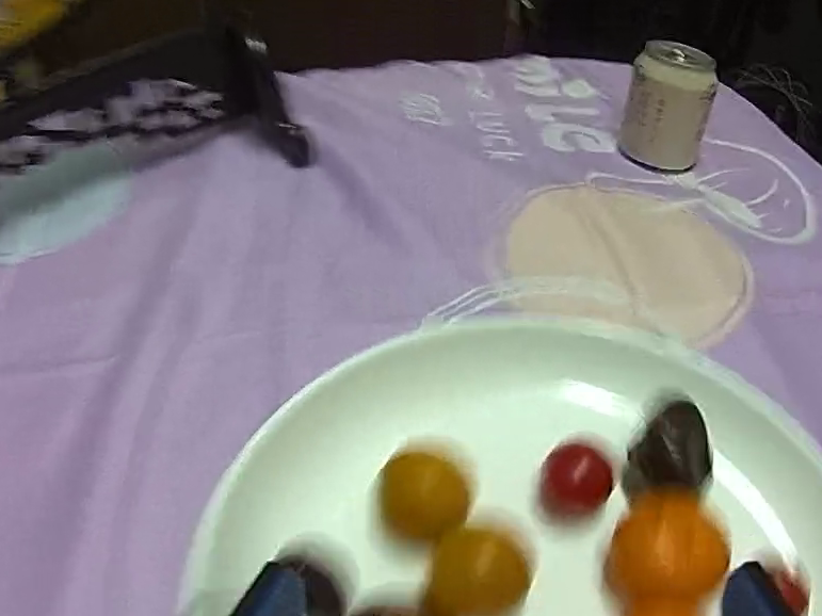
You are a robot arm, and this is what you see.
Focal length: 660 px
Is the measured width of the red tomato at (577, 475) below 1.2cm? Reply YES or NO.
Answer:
NO
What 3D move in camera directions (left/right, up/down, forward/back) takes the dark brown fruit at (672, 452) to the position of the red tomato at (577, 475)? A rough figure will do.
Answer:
4cm to the left, 1cm down, 0cm forward
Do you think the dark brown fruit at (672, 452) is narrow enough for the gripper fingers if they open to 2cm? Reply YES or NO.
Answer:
NO
